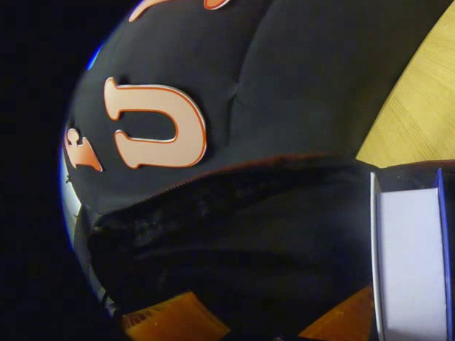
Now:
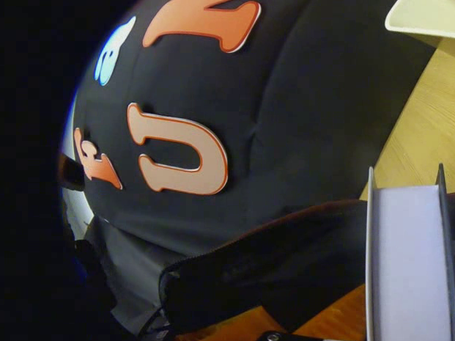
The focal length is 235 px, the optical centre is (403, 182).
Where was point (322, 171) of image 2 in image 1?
[311, 135]
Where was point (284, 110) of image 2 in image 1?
[271, 66]
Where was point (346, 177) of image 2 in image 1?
[340, 138]
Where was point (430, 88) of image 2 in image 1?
[439, 46]
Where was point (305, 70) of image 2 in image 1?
[299, 21]
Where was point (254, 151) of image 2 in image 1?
[236, 115]
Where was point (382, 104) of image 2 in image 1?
[382, 61]
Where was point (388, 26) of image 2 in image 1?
out of view
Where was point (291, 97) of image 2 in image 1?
[280, 51]
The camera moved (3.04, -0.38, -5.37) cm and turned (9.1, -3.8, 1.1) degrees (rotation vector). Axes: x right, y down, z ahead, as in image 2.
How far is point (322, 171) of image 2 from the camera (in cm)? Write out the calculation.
Match in image 1: (311, 135)
Lens distortion: too large to triangulate
Estimated depth ≈ 54.5 cm
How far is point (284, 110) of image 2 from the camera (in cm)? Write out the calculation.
Match in image 1: (271, 66)
Lens distortion: too large to triangulate
Estimated depth ≈ 40.2 cm
